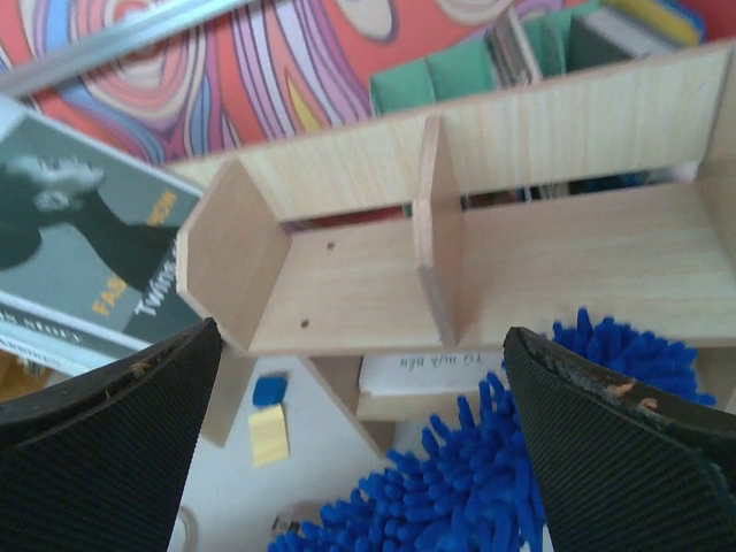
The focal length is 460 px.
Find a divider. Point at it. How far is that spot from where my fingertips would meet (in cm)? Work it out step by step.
Where the fingertips would meet: at (361, 334), depth ≈ 14.9 cm
Divider: at (438, 219), depth ≈ 30.2 cm
Ahead = object depth − fingertip depth = 30.2 − 14.9 = 15.3 cm
Right of the fingertips ≈ 4.9 cm
Down from the fingertips ≈ -5.8 cm
Total distance = √(ahead² + right² + down²) = √(15.3² + 4.9² + (-5.8)²) = 17.1 cm
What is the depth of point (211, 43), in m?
0.618
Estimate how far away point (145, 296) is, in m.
0.374
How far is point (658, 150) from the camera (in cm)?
33.2
